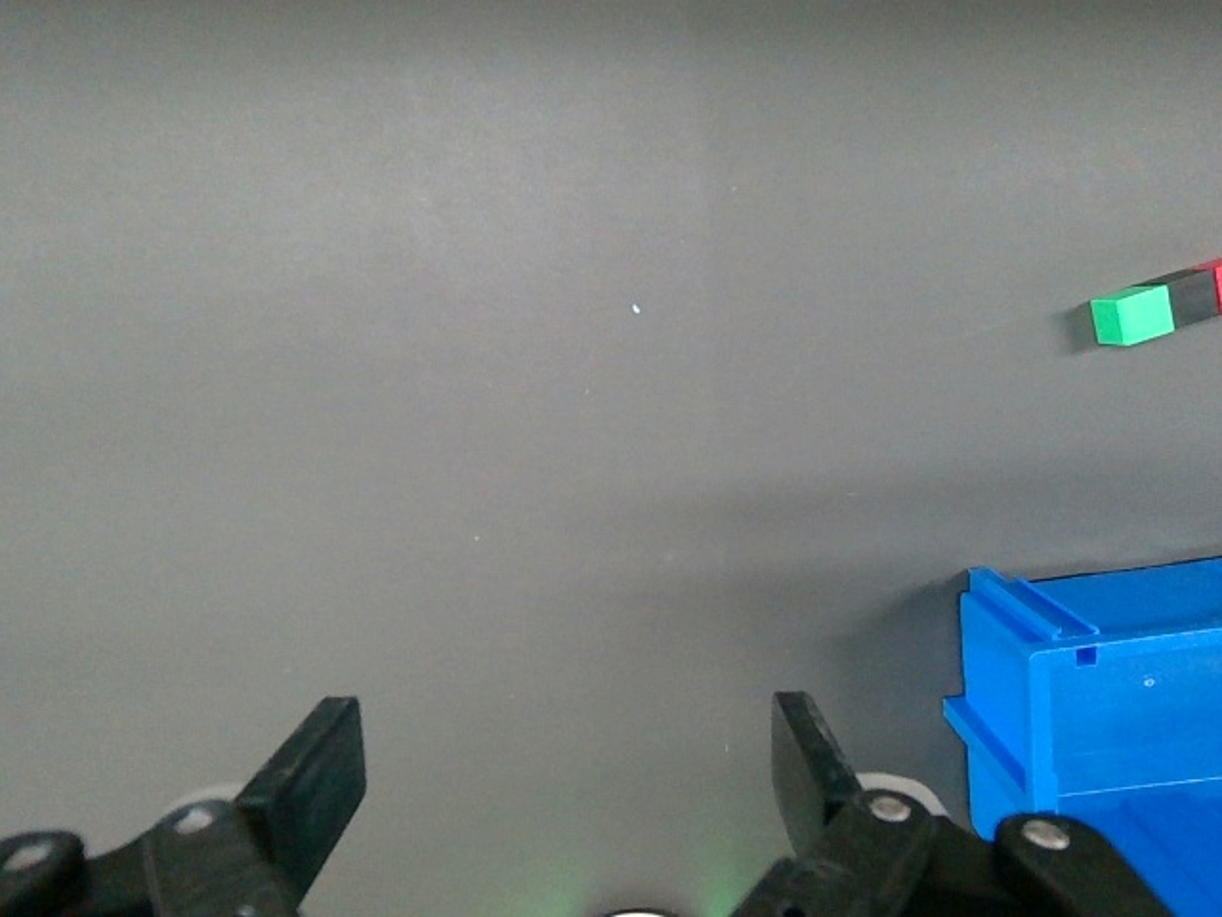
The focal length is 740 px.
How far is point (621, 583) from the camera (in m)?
0.62
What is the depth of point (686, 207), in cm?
55.8
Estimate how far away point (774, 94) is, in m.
0.54
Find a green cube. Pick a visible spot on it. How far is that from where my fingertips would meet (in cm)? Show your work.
Where the fingertips would meet: pixel (570, 746), depth ≈ 16.4 cm
Green cube: pixel (1131, 316), depth ≈ 53.8 cm
Forward = object depth - fingertip depth = 53.8 - 16.4 = 37.4 cm
Right of the fingertips ≈ 38.8 cm
Down from the fingertips ≈ -17.3 cm
Total distance = √(forward² + right² + down²) = √(37.4² + 38.8² + (-17.3)²) = 56.6 cm
